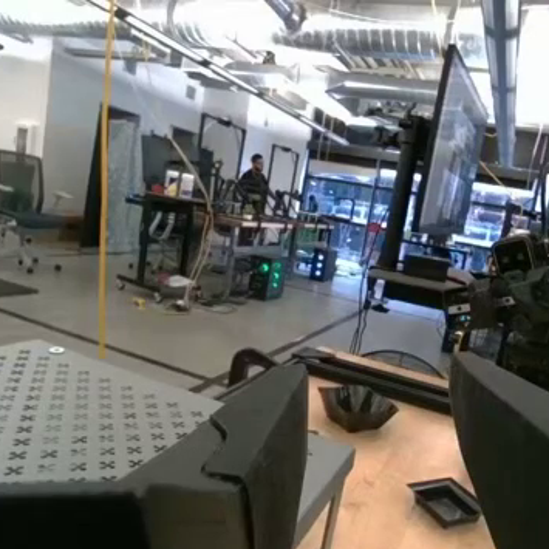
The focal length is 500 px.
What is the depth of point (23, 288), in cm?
413.2
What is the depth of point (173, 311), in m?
4.346
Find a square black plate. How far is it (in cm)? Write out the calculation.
Location: (443, 497)
Opposite edges: (426, 481), (469, 522)
Size in pixels = sqrt((469 - 426)^2 + (522 - 481)^2) = 59 px
Real size ≈ 5.8 cm
Depth = focal length * real size / size in pixels = 500 * 5.8 / 59 = 49.2 cm
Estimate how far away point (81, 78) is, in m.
5.450
